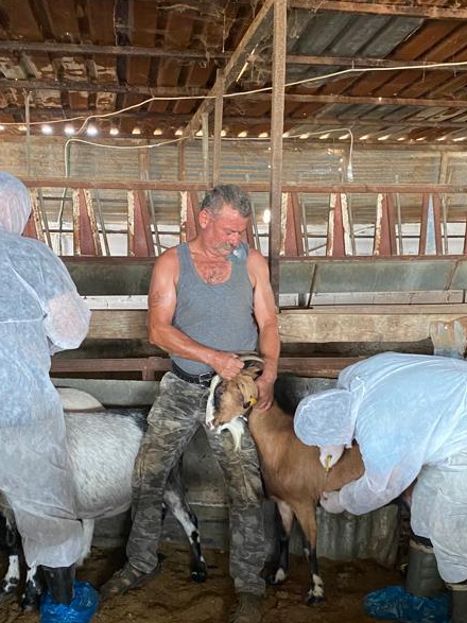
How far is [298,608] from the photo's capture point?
3.65 metres

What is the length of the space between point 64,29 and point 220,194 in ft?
16.1

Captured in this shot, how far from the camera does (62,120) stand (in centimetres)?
1114

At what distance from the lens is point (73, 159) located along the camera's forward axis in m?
13.6

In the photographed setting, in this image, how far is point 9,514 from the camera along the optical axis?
12.6 feet

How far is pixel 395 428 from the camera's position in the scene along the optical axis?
3.06 m

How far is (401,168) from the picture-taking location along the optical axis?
14509mm

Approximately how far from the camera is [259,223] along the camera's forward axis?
13.7m

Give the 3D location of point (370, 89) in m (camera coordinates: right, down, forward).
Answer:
(2.20, -3.50, 10.03)

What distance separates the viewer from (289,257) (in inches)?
285

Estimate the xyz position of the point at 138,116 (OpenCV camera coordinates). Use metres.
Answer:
(-1.65, -3.38, 11.17)

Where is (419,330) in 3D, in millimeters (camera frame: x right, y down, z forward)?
(1395, 150, 4529)

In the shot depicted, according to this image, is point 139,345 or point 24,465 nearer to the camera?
point 24,465

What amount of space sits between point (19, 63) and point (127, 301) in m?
4.18

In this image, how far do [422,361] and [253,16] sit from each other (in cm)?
499

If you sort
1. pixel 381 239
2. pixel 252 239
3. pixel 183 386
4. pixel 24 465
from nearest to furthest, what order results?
pixel 24 465 → pixel 183 386 → pixel 252 239 → pixel 381 239

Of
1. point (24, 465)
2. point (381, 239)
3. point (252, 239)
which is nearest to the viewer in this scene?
point (24, 465)

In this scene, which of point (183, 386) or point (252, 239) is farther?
point (252, 239)

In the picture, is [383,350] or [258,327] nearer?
[258,327]

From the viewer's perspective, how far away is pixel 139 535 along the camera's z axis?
3858mm

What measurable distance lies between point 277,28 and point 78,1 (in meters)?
2.68

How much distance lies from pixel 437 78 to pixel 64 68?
540cm

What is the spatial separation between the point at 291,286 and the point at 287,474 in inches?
160
